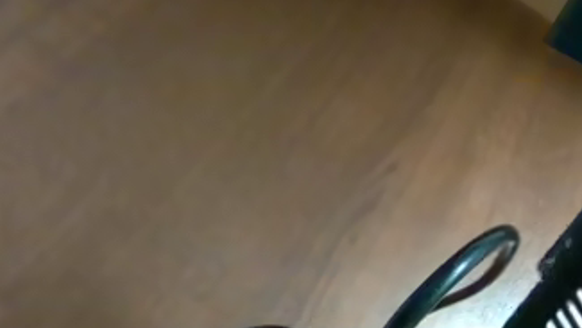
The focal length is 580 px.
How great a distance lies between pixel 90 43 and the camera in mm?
509

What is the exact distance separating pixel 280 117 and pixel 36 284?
0.773 feet

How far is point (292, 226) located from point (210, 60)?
0.172 metres

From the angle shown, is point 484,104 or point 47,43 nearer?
point 47,43

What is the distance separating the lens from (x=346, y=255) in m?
0.472

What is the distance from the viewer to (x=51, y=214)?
0.423 meters

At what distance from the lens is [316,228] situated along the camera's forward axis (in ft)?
1.568

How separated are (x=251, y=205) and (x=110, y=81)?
0.497ft

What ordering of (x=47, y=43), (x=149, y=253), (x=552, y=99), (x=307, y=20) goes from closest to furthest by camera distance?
(x=149, y=253) < (x=47, y=43) < (x=307, y=20) < (x=552, y=99)

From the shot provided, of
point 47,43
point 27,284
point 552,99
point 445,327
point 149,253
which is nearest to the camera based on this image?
point 27,284

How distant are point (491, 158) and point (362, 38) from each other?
184mm

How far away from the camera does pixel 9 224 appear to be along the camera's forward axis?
1.347 feet

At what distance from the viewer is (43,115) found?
461 mm

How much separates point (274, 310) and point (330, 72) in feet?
0.823

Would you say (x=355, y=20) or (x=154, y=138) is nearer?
(x=154, y=138)

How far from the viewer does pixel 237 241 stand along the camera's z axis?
0.452 metres

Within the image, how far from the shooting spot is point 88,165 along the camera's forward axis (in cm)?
45.0

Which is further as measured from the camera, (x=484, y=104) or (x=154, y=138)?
(x=484, y=104)

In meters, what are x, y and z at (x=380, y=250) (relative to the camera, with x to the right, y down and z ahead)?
(0.076, 0.073, 0.484)

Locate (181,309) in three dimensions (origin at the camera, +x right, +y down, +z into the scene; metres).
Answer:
(-0.074, 0.101, 0.412)

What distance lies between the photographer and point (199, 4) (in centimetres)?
57.0

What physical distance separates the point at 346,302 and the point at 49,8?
342mm

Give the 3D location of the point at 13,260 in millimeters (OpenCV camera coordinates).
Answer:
(-177, 64, 398)
